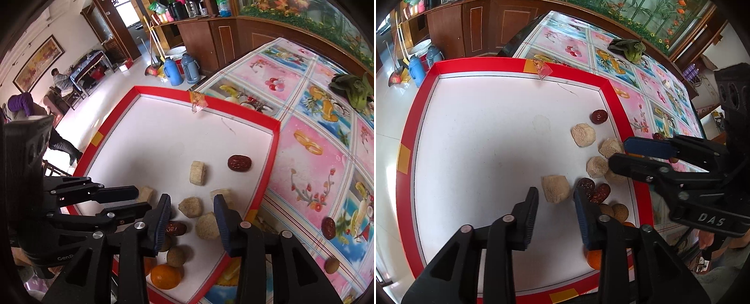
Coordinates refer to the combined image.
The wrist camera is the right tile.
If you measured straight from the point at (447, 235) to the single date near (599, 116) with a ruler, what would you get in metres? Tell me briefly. Roughly 0.219 metres.
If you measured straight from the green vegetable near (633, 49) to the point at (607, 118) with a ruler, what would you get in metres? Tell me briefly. Roughly 0.324 metres.
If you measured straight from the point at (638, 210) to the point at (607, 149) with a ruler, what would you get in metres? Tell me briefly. Roughly 0.094 metres.
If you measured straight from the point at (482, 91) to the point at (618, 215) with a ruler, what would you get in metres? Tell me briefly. Roughly 0.209 metres.
